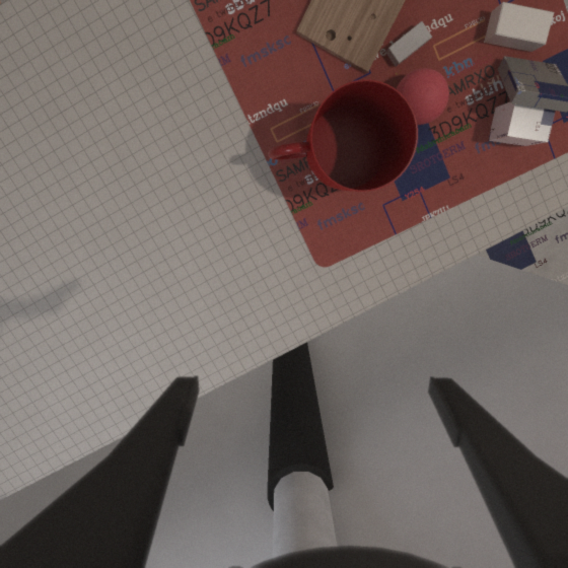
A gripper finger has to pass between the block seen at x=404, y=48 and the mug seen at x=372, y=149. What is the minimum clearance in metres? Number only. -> 0.055
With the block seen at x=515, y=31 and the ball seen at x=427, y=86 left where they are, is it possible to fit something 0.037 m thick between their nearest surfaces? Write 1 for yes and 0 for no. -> 1
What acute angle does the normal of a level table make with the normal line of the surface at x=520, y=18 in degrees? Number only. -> 0
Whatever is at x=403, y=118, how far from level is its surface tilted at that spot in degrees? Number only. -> 90
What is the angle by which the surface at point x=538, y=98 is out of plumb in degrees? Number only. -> 50
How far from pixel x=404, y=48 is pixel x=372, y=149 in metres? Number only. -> 0.110
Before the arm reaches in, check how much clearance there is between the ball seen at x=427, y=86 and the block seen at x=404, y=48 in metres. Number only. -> 0.017
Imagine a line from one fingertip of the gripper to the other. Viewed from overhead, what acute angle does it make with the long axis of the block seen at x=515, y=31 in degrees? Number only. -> 10
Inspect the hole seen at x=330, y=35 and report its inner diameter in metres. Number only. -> 0.011
